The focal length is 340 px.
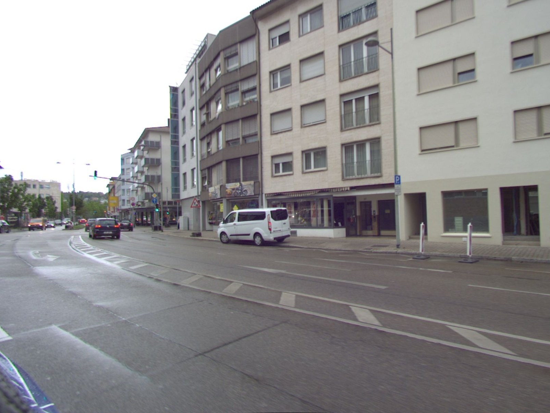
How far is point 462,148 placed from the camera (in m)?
15.8

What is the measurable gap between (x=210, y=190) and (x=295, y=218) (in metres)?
9.28

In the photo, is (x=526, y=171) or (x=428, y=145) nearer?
(x=526, y=171)

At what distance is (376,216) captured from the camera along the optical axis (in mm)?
21430

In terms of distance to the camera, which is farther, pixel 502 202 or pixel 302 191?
pixel 302 191

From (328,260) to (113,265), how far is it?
685 centimetres

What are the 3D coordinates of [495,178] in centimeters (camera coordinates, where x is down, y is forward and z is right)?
(-122, 1487, 987)

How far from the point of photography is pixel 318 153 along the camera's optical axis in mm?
21948

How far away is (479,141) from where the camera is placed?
15.3 meters

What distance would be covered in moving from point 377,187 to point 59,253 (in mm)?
15434

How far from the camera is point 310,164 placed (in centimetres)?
2246

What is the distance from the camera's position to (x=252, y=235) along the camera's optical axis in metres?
19.2

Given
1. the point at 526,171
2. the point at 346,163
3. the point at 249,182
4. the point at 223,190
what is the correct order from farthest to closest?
the point at 223,190 → the point at 249,182 → the point at 346,163 → the point at 526,171

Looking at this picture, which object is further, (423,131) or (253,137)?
(253,137)

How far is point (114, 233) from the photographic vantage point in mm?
24238

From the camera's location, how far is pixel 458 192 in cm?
1601

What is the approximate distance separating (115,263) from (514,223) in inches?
730

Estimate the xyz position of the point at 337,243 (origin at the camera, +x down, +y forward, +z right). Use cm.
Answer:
(193, 1852, 343)

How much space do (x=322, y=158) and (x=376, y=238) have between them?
598cm

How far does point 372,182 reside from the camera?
18900 millimetres

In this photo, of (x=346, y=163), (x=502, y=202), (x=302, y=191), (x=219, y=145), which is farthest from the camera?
(x=219, y=145)

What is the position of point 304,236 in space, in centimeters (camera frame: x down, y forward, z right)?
(188, 2230, 192)

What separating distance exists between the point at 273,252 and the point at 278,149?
9824mm
